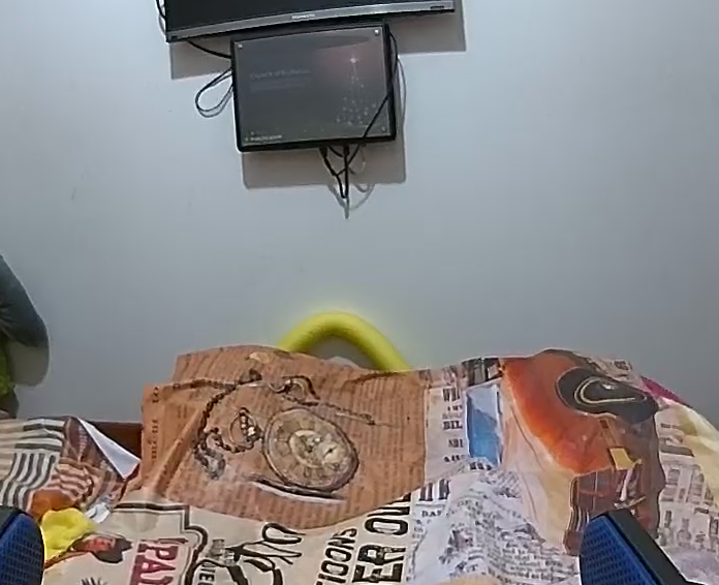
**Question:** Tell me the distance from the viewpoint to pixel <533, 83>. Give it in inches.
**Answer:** roughly 59.0 inches

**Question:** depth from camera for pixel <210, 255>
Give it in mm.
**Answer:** roughly 1693 millimetres

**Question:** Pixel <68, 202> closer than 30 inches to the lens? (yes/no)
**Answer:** no

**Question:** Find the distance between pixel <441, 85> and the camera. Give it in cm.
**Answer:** roughly 152.7 centimetres

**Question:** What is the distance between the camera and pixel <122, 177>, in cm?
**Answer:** roughly 167.5 centimetres

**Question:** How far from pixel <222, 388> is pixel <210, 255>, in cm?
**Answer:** roughly 90.2 centimetres

